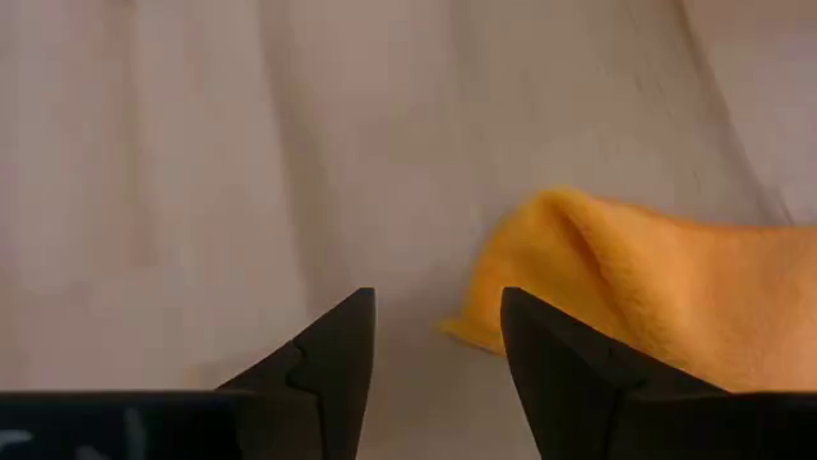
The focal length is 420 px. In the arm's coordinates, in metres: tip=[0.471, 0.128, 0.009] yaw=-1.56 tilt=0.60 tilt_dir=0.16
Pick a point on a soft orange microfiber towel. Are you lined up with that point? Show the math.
Soft orange microfiber towel: at (698, 291)
Where the gripper would land if it went straight down: (445, 307)
Gap right in the picture ≈ 0.073 m
Gap up in the picture ≈ 0.004 m
Picture right, in the arm's axes = (cos(yaw), sin(yaw)) = (cos(-1.56), sin(-1.56)) = (0.011, -1.000)
Picture up, in the arm's axes = (-sin(yaw), cos(yaw)) = (1.000, 0.011)
Move = gap right · picture right + gap up · picture up = 0.073 · (0.011, -1.000) + 0.004 · (1.000, 0.011) = (0.005, -0.073) m
New position = tip + move = (0.471, 0.128) + (0.005, -0.073) = (0.476, 0.055) m
Length of the move = √(0.005² + (-0.073)²) = 0.073 m
Lined up (within 0.02 m)? 0.073 ≥ 0.02, so no
